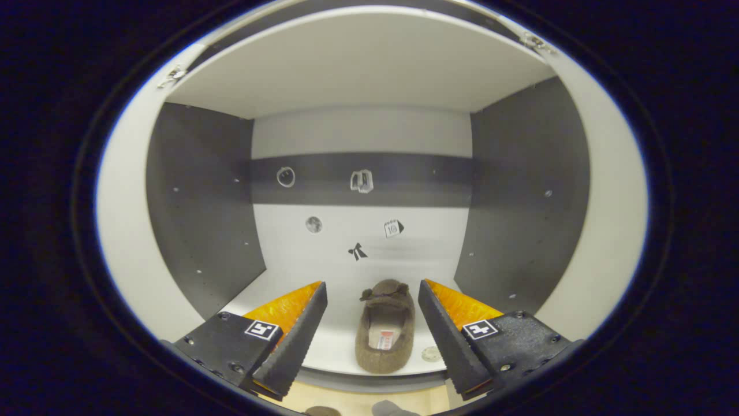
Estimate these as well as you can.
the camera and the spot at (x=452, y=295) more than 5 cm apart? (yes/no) Yes
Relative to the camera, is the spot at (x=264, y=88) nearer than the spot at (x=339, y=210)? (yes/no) Yes
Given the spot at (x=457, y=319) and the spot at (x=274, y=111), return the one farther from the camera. The spot at (x=274, y=111)
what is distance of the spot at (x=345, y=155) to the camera 35.4 cm
